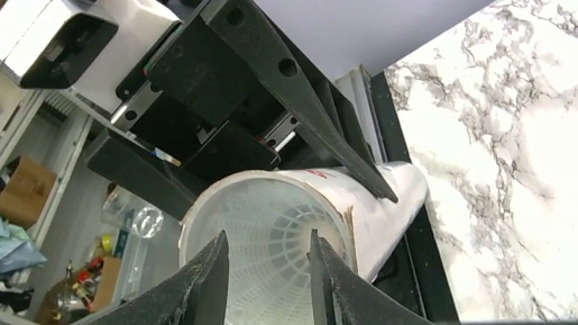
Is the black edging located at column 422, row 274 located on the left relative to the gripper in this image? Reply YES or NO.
NO.

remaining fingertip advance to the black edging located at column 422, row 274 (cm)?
About 14.6 cm.

